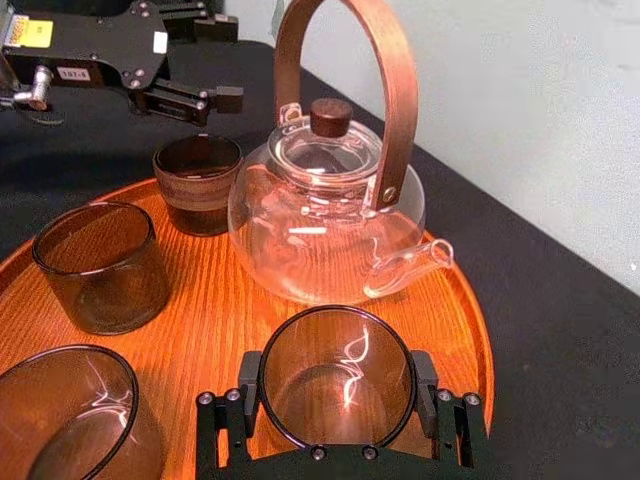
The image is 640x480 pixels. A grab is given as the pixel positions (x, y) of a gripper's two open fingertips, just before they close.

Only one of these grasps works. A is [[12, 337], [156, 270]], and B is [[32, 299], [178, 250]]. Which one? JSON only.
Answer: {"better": "B", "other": "finger_hits_object"}

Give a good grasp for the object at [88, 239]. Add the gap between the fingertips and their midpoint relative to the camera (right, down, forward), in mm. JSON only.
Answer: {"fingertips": [[31, 295], [176, 245]], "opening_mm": 89, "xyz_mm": [-138, 15, 254]}

